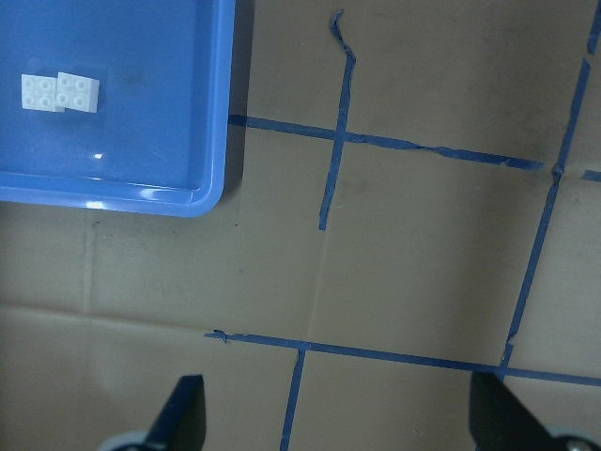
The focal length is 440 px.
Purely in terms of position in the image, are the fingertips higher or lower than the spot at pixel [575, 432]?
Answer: In the image, the fingertips appear higher than the spot at pixel [575, 432].
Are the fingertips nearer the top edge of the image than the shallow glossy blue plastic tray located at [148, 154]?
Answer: No.
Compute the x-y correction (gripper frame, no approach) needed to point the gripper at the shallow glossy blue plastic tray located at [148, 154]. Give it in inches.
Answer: It's 6.8 in left and 3.9 in up in the gripper's frame.
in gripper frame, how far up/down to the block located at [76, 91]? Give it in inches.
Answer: The TCP, moving up or down in the end effector's frame to center on the block located at [76, 91], needs to go 6.2 in up.
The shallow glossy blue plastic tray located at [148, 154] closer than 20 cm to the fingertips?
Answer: no
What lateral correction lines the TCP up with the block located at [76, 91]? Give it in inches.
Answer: About 9.1 in left, I think.
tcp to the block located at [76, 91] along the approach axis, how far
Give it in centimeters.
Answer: 27.8 cm.
